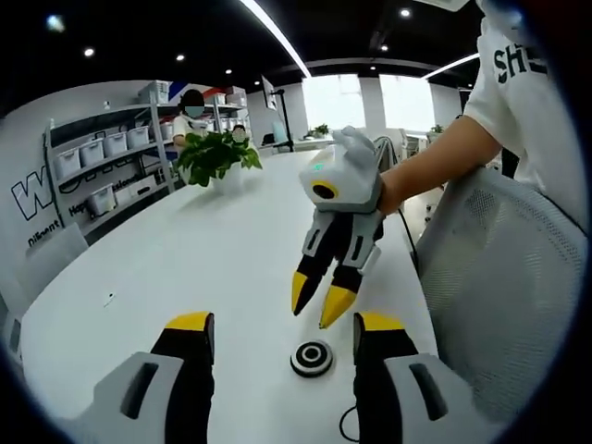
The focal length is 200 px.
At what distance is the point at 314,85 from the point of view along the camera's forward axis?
15.267ft

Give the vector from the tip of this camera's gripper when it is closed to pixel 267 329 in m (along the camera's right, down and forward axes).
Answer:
(-0.033, 0.072, 0.105)

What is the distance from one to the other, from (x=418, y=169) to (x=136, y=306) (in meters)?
0.535

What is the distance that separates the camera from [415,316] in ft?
0.633

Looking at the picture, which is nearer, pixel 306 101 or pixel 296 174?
pixel 296 174

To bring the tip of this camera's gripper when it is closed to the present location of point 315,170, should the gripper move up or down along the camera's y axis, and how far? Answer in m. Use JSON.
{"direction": "up", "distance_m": 0.109}

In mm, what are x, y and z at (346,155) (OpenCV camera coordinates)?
(50, -64, 167)

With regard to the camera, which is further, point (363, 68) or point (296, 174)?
point (363, 68)

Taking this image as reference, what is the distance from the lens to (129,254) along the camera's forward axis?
0.441 meters

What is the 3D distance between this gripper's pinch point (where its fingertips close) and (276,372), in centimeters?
11.2

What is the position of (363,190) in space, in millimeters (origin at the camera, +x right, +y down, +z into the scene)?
(67, -33, 172)

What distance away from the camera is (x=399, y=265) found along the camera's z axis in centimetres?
28.6

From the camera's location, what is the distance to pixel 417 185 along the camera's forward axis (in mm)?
246

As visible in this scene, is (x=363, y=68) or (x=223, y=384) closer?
(x=223, y=384)

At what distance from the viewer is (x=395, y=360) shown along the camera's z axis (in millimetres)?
55

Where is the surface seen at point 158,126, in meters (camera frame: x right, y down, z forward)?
(-1.645, -1.228, 1.785)

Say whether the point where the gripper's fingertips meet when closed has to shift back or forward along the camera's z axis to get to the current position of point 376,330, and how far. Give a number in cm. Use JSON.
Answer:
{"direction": "back", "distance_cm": 3.5}

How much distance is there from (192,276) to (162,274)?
0.291 feet

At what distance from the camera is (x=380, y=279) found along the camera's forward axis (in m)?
0.266

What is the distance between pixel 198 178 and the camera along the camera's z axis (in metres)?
0.738

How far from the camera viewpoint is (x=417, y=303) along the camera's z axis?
209 millimetres

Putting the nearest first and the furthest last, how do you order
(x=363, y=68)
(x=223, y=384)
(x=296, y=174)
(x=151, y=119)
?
(x=223, y=384) < (x=296, y=174) < (x=151, y=119) < (x=363, y=68)

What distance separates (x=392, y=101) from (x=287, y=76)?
125.10 inches

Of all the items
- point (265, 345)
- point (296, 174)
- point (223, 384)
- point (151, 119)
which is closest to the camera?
point (223, 384)

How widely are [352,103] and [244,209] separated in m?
5.650

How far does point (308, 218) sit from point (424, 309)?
34.2 centimetres

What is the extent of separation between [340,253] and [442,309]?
17.2cm
